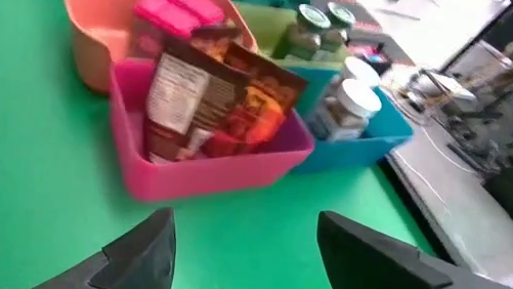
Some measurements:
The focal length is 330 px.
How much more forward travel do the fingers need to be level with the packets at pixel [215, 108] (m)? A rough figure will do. 0.19 m.
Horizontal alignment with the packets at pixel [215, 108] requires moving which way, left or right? Left.
